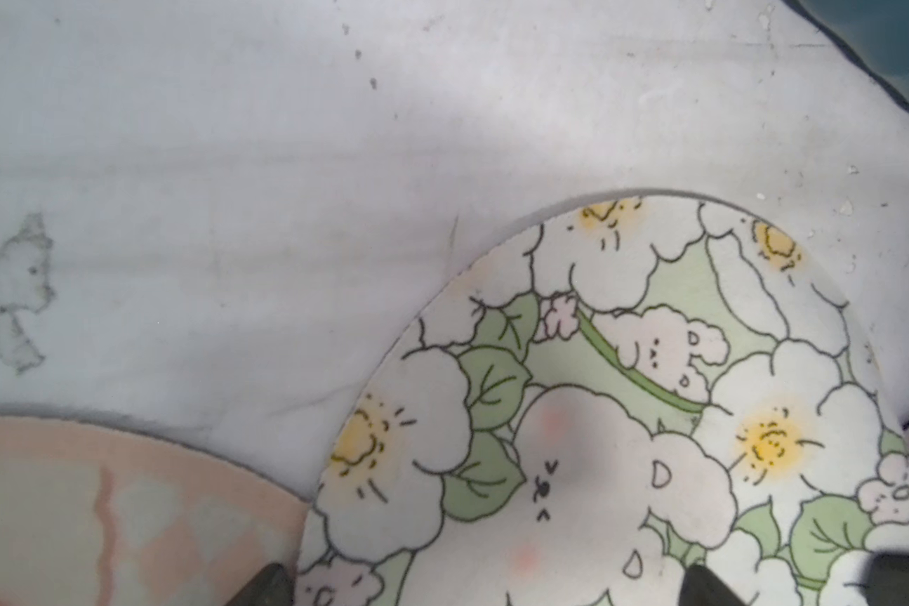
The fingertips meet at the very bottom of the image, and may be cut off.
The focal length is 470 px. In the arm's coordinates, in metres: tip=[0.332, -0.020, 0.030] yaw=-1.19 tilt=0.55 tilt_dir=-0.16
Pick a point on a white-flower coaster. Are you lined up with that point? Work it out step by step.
White-flower coaster: pixel (596, 455)
Where the gripper would land: (481, 566)
Offset right in the image ≈ 0.028 m
Offset up in the image ≈ 0.021 m
Image right, in the arm's axes = (cos(yaw), sin(yaw)) = (cos(-1.19), sin(-1.19)) = (0.372, -0.928)
Image up, in the arm's axes = (-sin(yaw), cos(yaw)) = (0.928, 0.372)
Move = offset right × image right + offset up × image up = 0.028 × (0.372, -0.928) + 0.021 × (0.928, 0.372) = (0.030, -0.018) m
Goal = tip + move = (0.332, -0.020) + (0.030, -0.018) = (0.362, -0.038) m
Distance to move = √(0.030² + (-0.018)²) = 0.035 m
Lined up (within 0.02 m)? 0.035 ≥ 0.02, so no
